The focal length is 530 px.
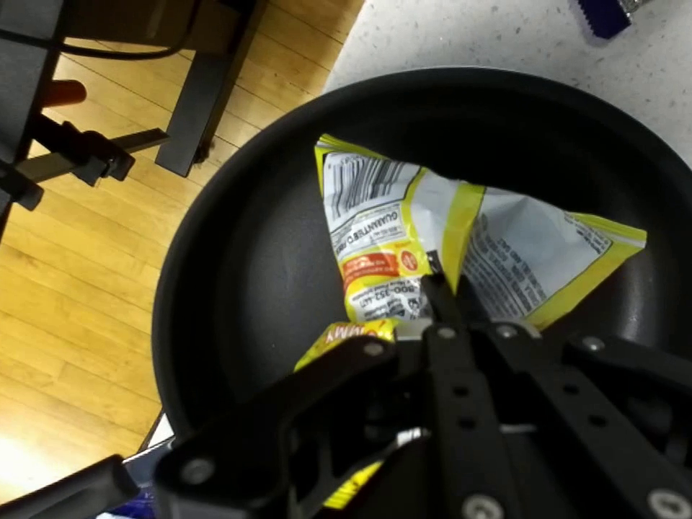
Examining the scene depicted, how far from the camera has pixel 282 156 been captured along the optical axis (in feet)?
0.833

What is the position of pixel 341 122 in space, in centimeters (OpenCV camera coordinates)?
(-0.2, -6.2, 23.6)

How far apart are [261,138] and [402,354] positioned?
12.7 centimetres

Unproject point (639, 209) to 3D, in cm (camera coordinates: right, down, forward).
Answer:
(14.6, -2.5, 26.0)

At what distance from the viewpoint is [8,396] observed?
1.401 m

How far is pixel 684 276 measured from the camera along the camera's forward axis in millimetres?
257

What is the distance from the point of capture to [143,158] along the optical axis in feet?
3.809

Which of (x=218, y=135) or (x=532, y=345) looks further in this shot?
(x=218, y=135)

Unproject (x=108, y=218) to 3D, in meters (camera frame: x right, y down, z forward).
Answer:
(-0.546, -0.094, 1.215)

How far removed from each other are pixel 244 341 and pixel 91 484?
10.3 centimetres

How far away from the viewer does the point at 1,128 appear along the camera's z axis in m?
0.329

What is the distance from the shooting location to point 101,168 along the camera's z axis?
1.273 ft

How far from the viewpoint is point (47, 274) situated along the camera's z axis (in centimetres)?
127.1

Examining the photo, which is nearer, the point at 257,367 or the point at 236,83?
the point at 257,367

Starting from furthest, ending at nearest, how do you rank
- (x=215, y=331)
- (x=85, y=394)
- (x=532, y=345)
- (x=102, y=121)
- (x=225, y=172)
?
(x=85, y=394), (x=102, y=121), (x=215, y=331), (x=225, y=172), (x=532, y=345)

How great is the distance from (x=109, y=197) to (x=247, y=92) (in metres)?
0.399

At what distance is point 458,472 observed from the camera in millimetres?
75

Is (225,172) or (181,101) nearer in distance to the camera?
(225,172)

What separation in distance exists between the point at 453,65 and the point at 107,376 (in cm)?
134.9

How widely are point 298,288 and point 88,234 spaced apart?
1.091m

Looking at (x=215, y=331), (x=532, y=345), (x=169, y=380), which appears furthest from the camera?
(x=215, y=331)

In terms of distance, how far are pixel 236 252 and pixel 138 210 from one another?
1013 millimetres

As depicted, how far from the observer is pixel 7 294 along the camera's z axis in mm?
1295
